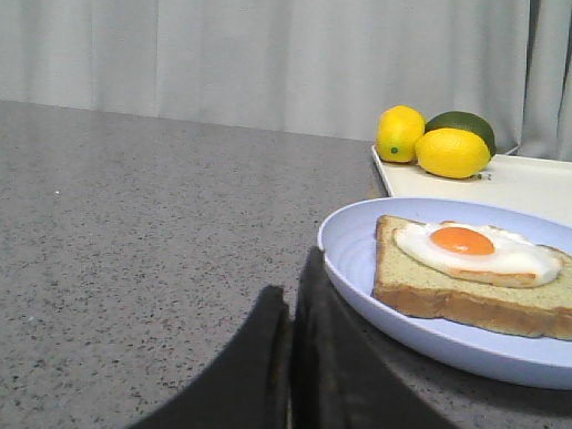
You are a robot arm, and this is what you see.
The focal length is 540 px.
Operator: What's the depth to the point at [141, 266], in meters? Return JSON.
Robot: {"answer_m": 0.360}
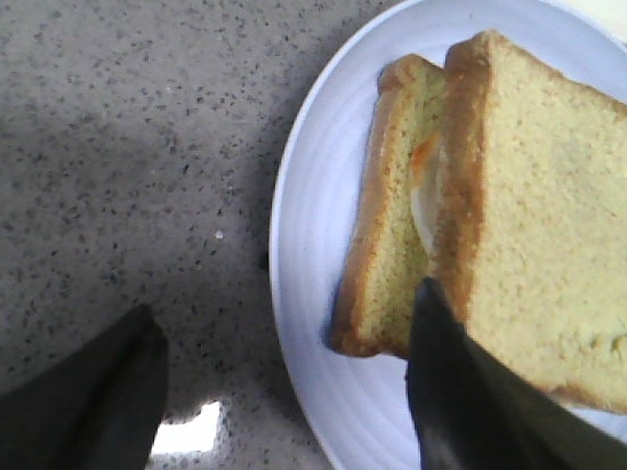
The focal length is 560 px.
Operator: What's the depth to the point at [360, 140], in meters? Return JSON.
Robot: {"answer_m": 0.222}
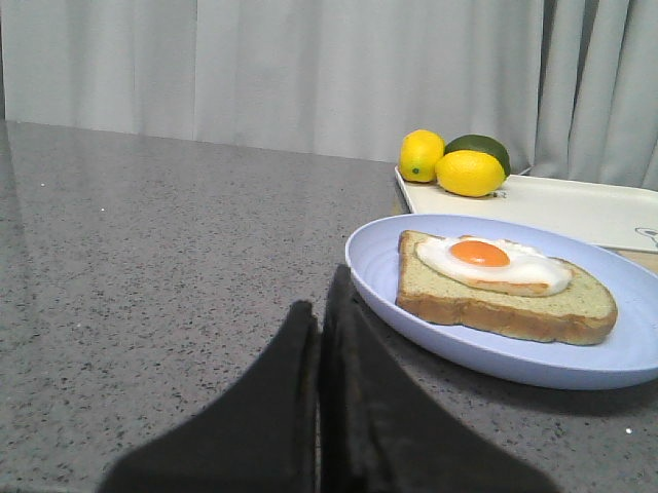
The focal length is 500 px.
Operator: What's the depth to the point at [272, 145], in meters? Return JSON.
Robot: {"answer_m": 0.789}
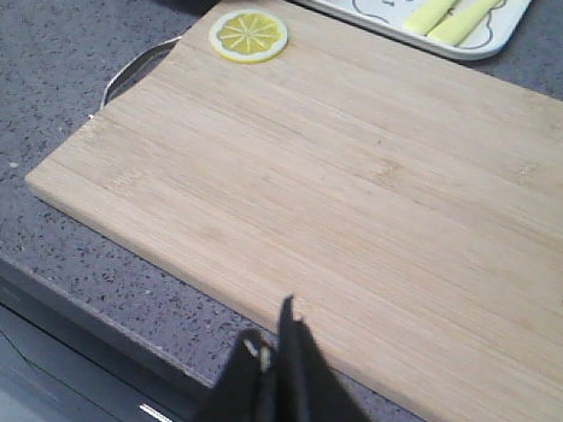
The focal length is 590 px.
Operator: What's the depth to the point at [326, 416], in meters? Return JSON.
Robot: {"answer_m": 0.081}
